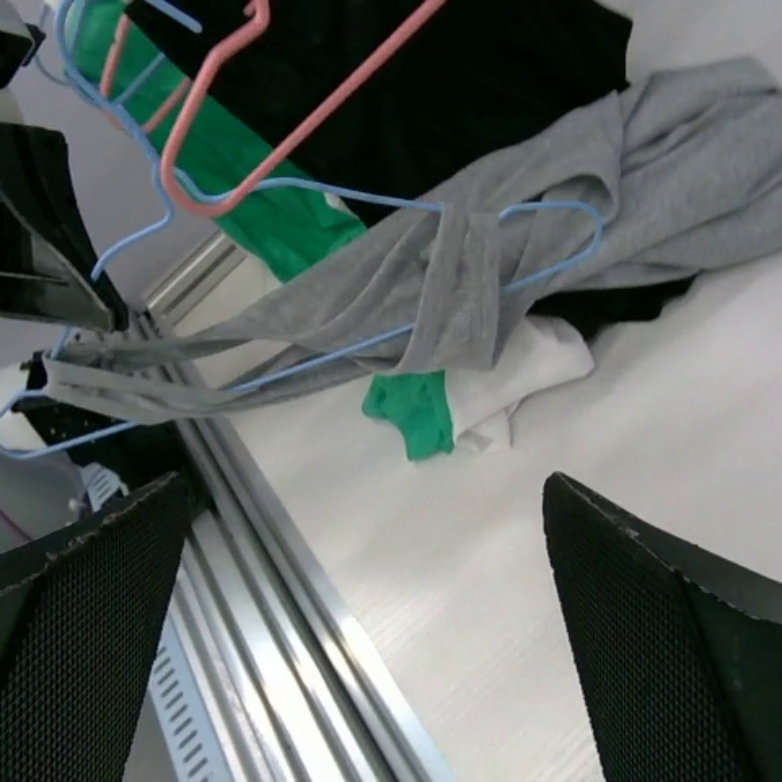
If I add a logo on one half, which half makes it overlap the part of the grey garment at [701, 171], right or left?
1: right 2: left
1: right

If you ran np.fliplr on the photo, which side would the grey garment at [701, 171] appear on, right or left?
1: left 2: right
1: left

